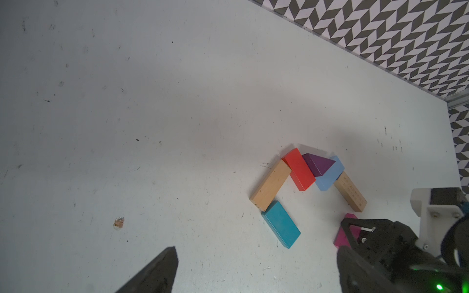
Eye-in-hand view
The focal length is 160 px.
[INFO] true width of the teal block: 1.3 inches
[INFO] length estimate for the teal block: 2.4 inches
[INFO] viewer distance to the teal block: 9.2 inches
